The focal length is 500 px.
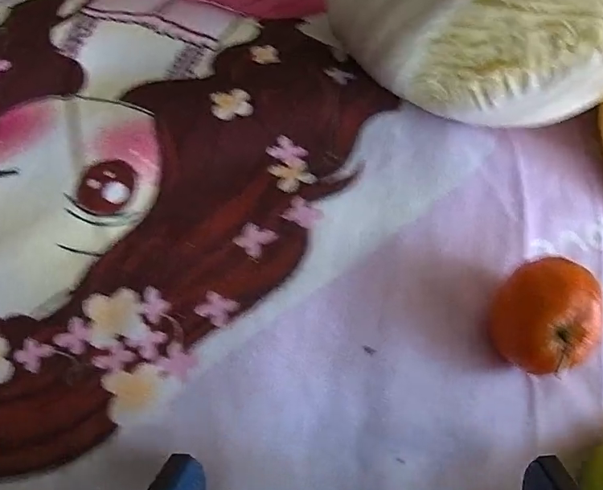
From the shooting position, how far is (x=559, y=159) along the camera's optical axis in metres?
0.184

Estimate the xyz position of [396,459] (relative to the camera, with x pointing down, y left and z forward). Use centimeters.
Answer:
(6.0, -2.7, 12.8)

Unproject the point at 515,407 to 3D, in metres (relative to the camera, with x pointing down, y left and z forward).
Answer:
(0.051, -0.068, 0.140)

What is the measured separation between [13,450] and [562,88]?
19.1 cm

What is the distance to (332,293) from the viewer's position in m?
0.145

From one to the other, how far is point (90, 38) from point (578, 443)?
0.229 m

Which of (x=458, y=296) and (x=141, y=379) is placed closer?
(x=141, y=379)

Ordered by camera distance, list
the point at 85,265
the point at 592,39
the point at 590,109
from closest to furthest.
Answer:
1. the point at 592,39
2. the point at 85,265
3. the point at 590,109

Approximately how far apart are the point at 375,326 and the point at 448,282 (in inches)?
1.17

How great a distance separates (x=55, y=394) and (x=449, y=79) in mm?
151

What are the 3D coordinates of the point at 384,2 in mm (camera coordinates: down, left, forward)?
(-75, -23, 136)

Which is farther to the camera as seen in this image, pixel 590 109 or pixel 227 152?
pixel 590 109

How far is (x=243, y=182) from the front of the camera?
156 millimetres

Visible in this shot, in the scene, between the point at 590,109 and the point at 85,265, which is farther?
the point at 590,109

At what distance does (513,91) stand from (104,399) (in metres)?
0.150

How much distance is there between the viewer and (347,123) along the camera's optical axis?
173mm

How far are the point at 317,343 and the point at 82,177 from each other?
0.296ft

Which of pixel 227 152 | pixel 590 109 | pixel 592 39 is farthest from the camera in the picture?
pixel 590 109

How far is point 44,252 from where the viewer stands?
13.5 centimetres

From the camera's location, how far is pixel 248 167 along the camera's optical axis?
159 mm

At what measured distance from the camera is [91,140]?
0.493 ft

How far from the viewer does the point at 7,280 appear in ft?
0.426

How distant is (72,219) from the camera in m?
0.140
